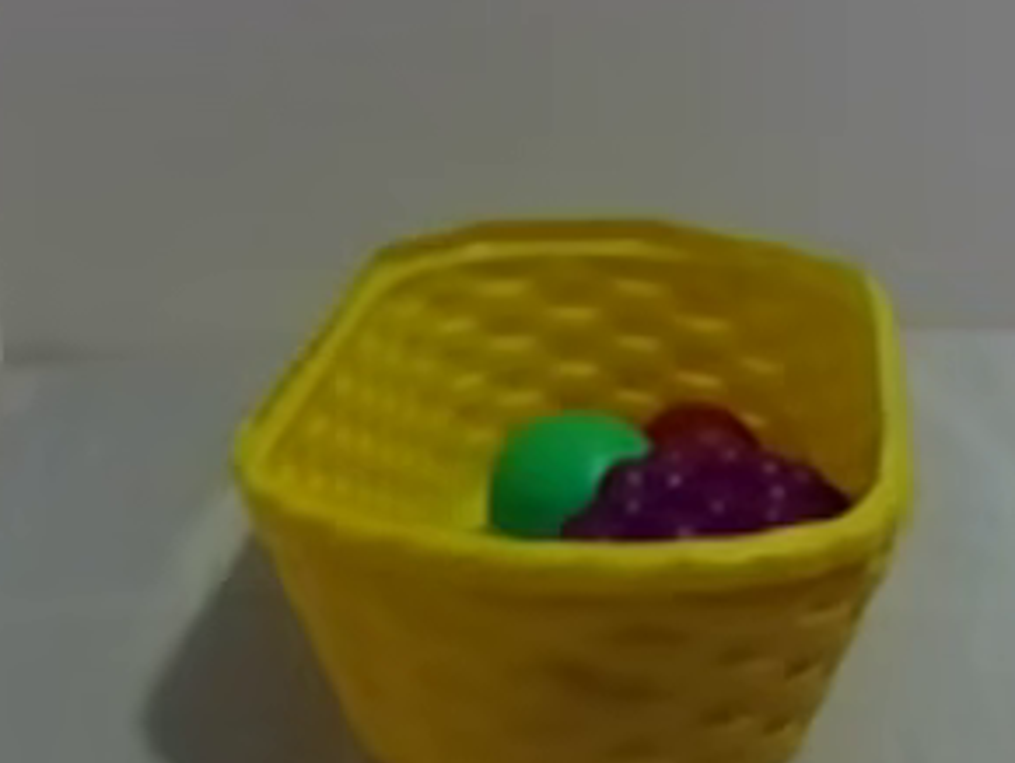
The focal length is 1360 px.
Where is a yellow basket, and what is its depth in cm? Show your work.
Location: (586, 666)
Endpoints: (253, 525), (904, 525)
Span in pixels = 904 - 253 = 651 px
True span ≈ 17.3 cm
Distance = focal length · true span / span in pixels = 1360 · 17.3 / 651 = 36.1 cm
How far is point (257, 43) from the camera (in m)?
0.638
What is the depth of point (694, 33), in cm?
61.6
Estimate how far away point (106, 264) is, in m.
0.710
